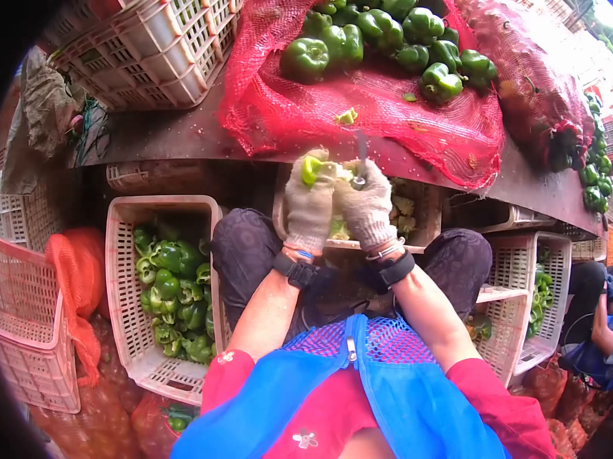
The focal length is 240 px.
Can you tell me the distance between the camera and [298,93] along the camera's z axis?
1.206ft

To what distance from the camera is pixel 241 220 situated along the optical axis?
0.313m

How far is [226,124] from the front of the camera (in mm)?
337

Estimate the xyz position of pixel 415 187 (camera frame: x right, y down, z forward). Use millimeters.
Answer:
(270, -107, 539)

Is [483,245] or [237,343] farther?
[483,245]

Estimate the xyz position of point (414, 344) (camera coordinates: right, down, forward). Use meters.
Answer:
(0.123, 0.136, 0.231)

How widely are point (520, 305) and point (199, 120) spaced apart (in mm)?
980

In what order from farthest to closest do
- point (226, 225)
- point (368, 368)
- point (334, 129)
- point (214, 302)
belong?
point (214, 302) → point (334, 129) → point (226, 225) → point (368, 368)

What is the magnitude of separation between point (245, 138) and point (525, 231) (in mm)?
851

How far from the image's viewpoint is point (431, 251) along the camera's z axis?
1.342 ft

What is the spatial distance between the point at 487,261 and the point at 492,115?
0.350 meters

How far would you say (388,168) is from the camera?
1.303 feet

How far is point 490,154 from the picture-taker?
351 millimetres

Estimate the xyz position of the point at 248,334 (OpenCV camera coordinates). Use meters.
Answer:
(-0.078, 0.134, 0.276)

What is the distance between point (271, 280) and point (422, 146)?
0.359 m

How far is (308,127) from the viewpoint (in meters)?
0.342

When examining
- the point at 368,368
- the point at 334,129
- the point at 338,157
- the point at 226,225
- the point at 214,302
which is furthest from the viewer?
the point at 214,302

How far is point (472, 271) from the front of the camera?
306mm

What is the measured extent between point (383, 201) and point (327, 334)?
0.186 metres

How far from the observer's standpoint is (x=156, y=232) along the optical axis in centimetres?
55.7

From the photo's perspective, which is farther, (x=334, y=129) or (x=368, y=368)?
(x=334, y=129)

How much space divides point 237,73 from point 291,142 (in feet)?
0.502

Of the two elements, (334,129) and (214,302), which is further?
(214,302)
